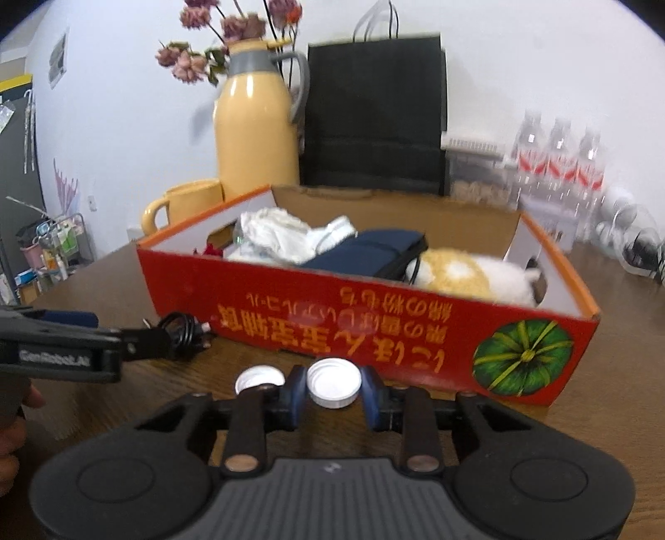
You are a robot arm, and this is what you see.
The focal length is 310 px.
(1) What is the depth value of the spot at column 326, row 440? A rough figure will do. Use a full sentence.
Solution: From where the picture was taken, the spot at column 326, row 440 is about 0.15 meters away.
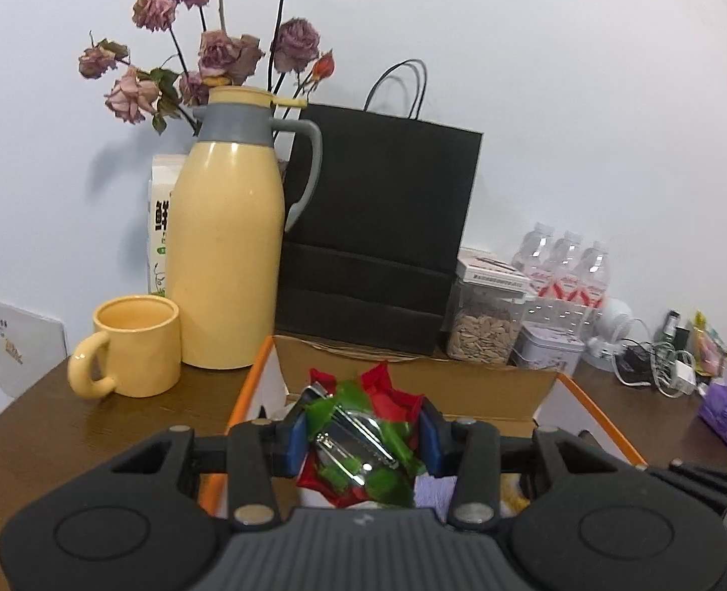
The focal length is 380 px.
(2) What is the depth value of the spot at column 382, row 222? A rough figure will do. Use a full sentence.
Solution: From where the picture was taken, the spot at column 382, row 222 is about 0.51 meters away.
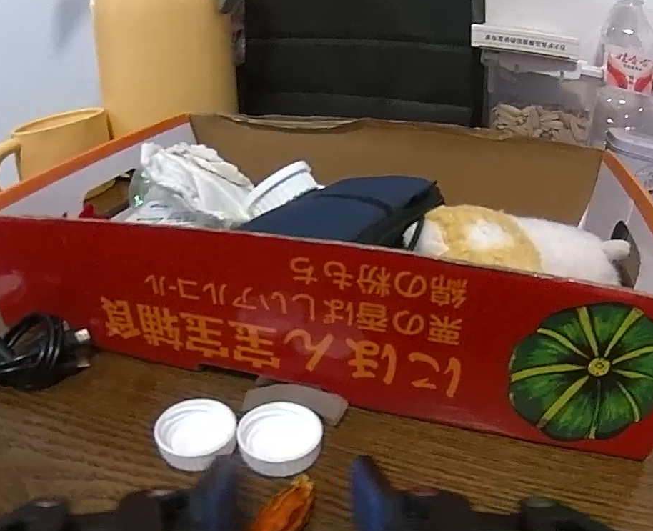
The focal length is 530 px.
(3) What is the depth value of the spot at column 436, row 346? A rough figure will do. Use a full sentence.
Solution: From where the picture was taken, the spot at column 436, row 346 is about 0.18 meters away.
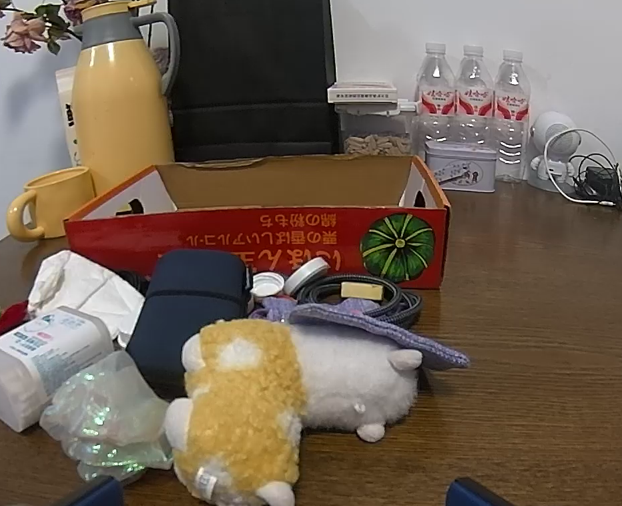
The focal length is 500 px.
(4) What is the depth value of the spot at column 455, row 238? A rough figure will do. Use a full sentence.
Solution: From where the picture was taken, the spot at column 455, row 238 is about 0.53 meters away.
